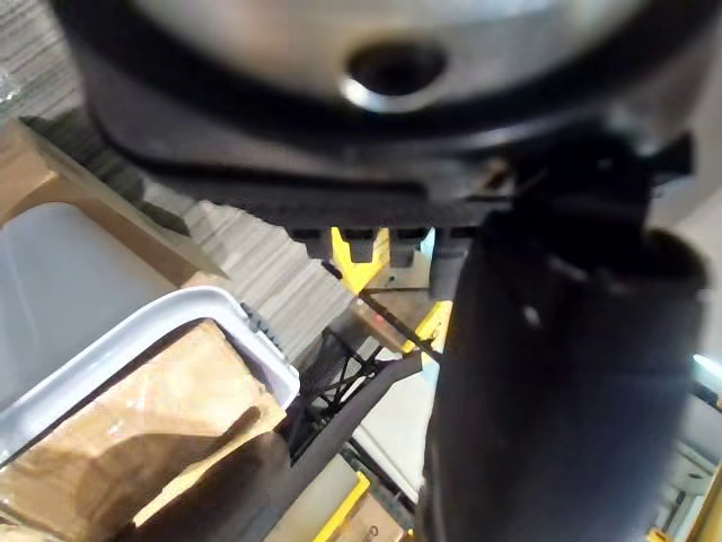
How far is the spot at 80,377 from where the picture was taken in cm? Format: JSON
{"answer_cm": 28.7}

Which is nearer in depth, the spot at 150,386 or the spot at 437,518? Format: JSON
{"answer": "spot at 437,518"}

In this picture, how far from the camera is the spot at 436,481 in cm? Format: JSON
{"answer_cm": 6.6}

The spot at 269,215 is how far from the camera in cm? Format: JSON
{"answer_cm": 6.7}

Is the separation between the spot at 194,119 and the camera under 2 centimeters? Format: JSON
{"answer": false}

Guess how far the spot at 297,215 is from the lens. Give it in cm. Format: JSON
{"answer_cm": 6.7}

